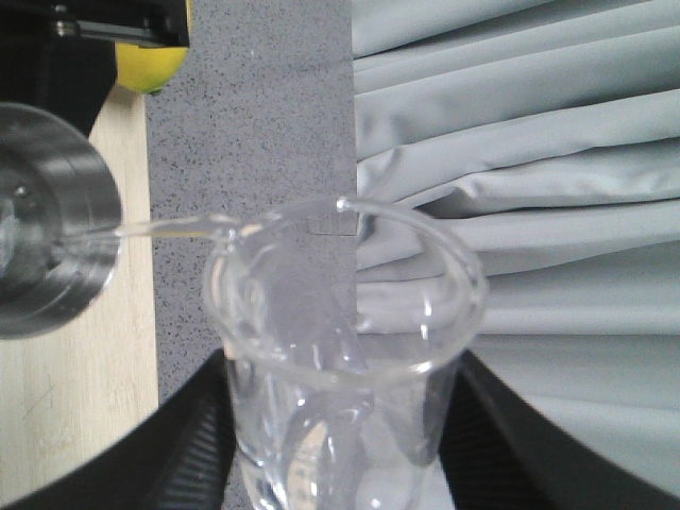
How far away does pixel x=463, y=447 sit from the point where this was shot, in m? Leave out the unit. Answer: 0.098
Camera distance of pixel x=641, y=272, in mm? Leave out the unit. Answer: 498
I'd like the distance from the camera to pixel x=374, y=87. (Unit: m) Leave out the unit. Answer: 0.612
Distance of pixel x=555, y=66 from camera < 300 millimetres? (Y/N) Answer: N
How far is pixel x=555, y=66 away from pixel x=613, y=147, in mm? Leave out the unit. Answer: 96
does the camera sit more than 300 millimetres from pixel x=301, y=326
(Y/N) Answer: N
